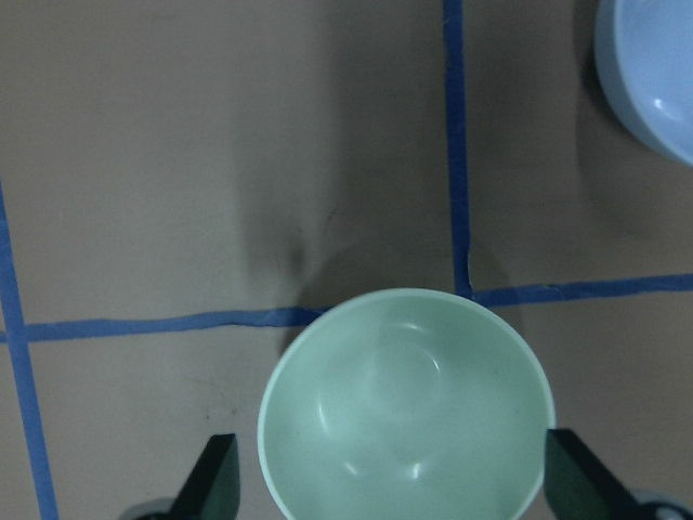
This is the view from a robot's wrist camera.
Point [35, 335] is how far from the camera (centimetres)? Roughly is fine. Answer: 27
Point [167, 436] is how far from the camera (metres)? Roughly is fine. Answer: 0.28
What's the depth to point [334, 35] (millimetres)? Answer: 251
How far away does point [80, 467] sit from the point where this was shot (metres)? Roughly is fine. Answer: 0.28
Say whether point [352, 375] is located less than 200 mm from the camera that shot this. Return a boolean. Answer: False
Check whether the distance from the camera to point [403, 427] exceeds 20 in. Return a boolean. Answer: False
